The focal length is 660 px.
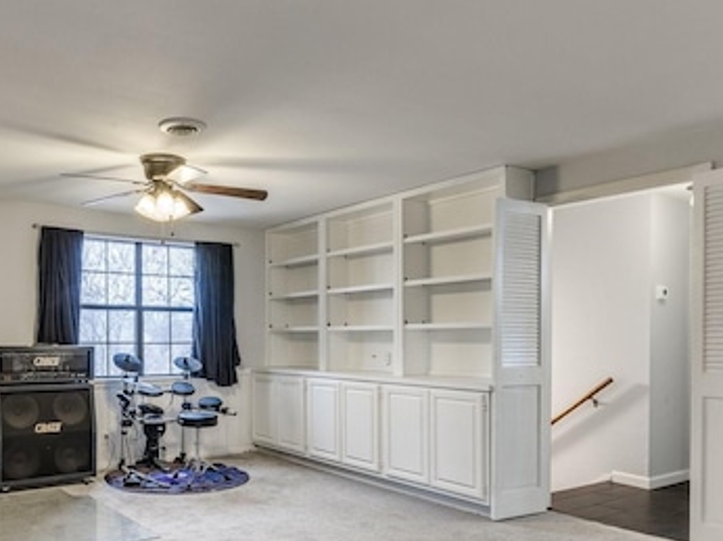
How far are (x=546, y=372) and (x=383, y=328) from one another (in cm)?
136

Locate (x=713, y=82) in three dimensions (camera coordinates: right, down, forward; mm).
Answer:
(1534, -811, 3357)

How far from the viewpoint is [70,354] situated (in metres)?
4.91

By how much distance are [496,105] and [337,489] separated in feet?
9.93

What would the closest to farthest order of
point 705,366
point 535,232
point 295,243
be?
point 705,366 → point 535,232 → point 295,243

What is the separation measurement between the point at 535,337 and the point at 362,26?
9.37 ft

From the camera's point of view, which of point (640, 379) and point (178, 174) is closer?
point (178, 174)

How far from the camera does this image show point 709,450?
381 centimetres

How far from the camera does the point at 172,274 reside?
6.20 metres

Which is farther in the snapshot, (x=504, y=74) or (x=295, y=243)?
(x=295, y=243)

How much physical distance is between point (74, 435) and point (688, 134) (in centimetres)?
461

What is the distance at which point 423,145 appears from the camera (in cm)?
413

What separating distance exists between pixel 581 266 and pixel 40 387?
4.61 m

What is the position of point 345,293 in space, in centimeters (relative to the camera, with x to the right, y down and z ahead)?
(-17, 23, 614)

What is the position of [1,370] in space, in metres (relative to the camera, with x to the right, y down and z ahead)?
(-2.72, 0.75, 4.54)

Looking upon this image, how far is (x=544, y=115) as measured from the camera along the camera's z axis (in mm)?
3706

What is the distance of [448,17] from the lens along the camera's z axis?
8.34ft

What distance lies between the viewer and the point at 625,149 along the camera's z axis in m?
4.42

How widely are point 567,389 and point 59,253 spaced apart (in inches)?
179

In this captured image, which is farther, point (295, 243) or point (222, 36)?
point (295, 243)

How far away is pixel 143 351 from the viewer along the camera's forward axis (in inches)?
232

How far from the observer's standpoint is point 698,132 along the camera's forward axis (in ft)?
13.5

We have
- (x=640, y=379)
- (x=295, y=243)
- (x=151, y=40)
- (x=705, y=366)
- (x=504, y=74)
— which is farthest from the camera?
(x=295, y=243)
